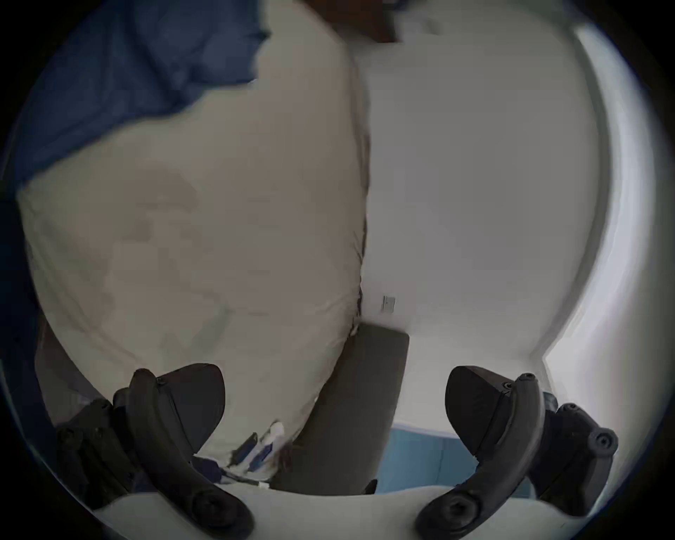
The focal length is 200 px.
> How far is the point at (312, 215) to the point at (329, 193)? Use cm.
Around 12.0 centimetres.
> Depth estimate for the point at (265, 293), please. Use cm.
About 48.9 centimetres from the camera.
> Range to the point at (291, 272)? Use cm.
Estimated at 58.0 centimetres.
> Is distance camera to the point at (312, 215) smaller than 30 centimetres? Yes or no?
No.
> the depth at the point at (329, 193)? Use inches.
The camera is 25.4 inches from the point at (329, 193).
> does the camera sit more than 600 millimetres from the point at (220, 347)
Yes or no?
No.
